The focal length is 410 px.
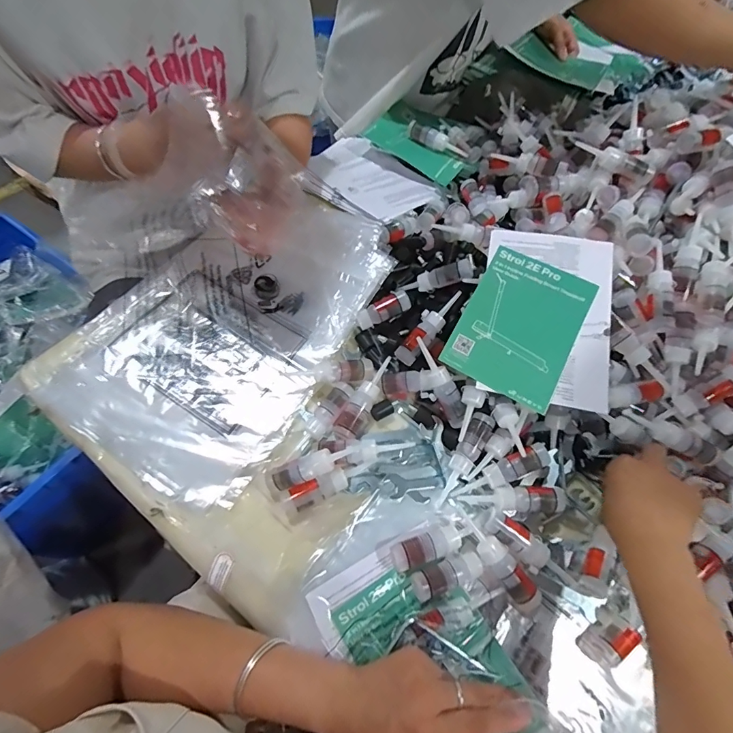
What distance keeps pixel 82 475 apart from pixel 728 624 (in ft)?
3.158

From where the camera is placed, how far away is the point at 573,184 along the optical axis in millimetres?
582

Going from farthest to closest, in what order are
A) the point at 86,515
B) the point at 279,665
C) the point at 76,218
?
the point at 86,515
the point at 76,218
the point at 279,665

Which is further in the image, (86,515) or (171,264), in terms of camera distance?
(86,515)

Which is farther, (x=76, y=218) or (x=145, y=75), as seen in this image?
(x=76, y=218)

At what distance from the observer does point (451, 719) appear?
304mm

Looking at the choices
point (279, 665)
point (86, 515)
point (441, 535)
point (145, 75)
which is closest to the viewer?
point (279, 665)

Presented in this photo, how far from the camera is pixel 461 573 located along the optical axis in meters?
0.403

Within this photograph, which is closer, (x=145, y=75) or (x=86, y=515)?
(x=145, y=75)

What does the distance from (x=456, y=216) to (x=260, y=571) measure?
50.1 cm

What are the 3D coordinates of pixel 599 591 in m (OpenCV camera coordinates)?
(0.229, 0.221, 0.403)

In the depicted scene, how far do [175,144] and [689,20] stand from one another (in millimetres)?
607

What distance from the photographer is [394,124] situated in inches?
28.33

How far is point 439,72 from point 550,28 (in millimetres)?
230

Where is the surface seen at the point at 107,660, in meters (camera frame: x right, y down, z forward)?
(-0.202, 0.229, 0.319)

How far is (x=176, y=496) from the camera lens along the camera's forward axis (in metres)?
0.426

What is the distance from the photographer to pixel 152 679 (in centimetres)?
32.7

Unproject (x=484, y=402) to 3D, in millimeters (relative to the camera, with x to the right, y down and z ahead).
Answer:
(131, 40, 454)

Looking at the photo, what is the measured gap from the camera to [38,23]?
17.36 inches

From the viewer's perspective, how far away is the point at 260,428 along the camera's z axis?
1.512 ft

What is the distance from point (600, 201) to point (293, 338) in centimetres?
44.8

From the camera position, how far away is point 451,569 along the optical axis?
410 mm

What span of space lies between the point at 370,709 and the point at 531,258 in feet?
1.568
